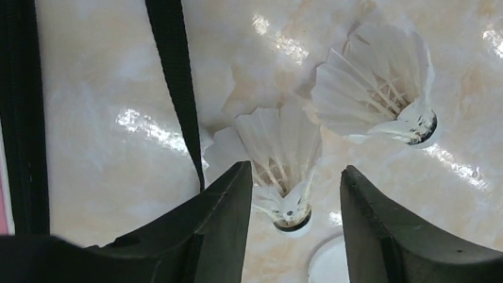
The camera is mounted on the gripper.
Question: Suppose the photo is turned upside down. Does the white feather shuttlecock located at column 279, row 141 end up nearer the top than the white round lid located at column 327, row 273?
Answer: No

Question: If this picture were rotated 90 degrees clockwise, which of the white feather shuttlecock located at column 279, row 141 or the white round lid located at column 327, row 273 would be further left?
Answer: The white round lid

